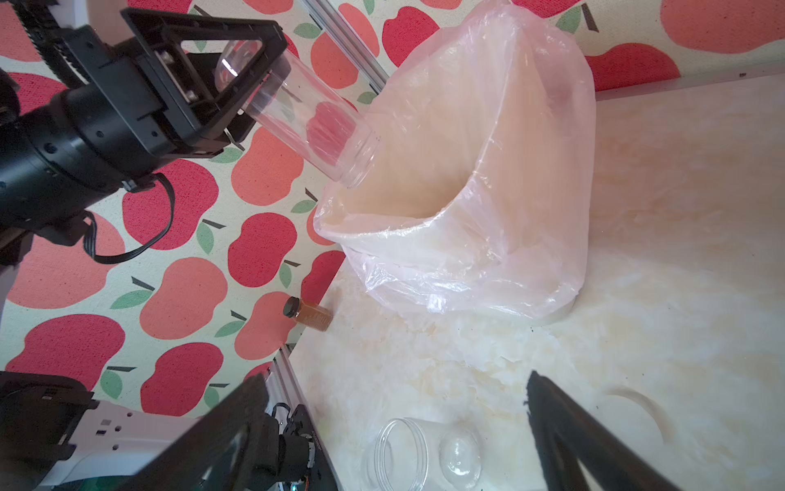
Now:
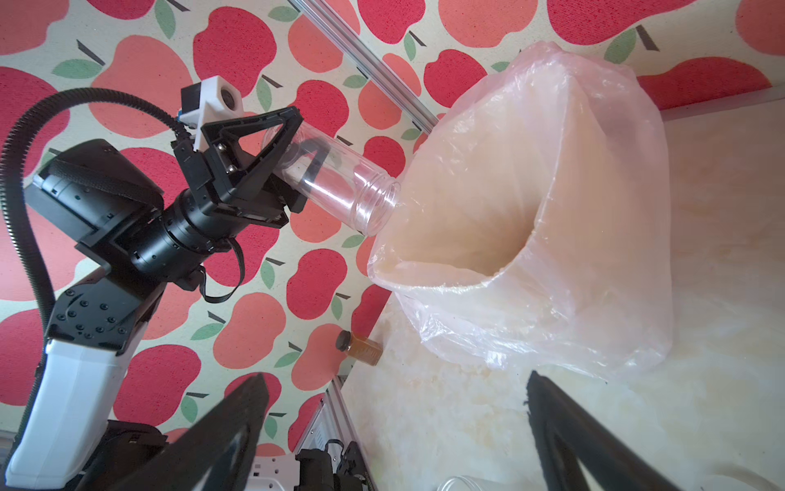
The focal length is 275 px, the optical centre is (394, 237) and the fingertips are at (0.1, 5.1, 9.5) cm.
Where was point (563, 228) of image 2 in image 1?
[502, 171]
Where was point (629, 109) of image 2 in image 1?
[567, 71]
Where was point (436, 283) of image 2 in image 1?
[381, 228]
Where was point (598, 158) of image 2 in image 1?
[537, 110]
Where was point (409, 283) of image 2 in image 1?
[355, 231]
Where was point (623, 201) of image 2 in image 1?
[555, 154]
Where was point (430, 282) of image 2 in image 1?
[376, 228]
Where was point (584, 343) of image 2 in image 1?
[513, 279]
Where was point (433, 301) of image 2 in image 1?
[379, 249]
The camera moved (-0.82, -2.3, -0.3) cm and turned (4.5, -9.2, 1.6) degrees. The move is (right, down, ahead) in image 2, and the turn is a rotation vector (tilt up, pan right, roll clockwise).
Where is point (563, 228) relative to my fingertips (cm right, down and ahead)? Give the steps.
In image 1: (502, 171)
Lens distortion: small, but non-square pixels can throw off triangulation
Depth by eye ≈ 16.5 cm
Right of the camera = (x - centre x) · depth / focal length = (563 - 394) · 16.5 / 275 = 10.1 cm
Down from the camera = (y - centre y) · depth / focal length = (228 - 237) · 16.5 / 275 = -0.5 cm
Offset = (right, down, depth) - fingertips = (10.1, -0.5, 16.5) - (0.1, 5.1, 9.5) = (10.0, -5.6, 7.0) cm
If I closed now, would that point be between the fingertips? no
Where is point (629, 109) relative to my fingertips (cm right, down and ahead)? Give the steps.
In image 1: (567, 71)
Lens distortion: small
Without the rotation = (567, 71) rotated by (-4.5, 9.2, -1.6) degrees = (621, 76)
Parallax in y = 76 - 109 = -33 px
Pixels from centre = 76 - 237 = -161 px
Depth = (focal length · move down - pixels from centre · move ahead) / parallax = (275 · (-2.3) - (-161) · (-0.3)) / (-33) = (-632.5 - 48.3) / (-33) = -680.8 / (-33) = 20.6 cm
Right of the camera ≈ 17.6 cm
Down from the camera ≈ -8.9 cm
Offset = (right, down, depth) - fingertips = (17.6, -8.9, 20.6) - (0.1, 5.1, 9.5) = (17.5, -14.0, 11.1) cm
If I closed now, would that point be between the fingertips? no
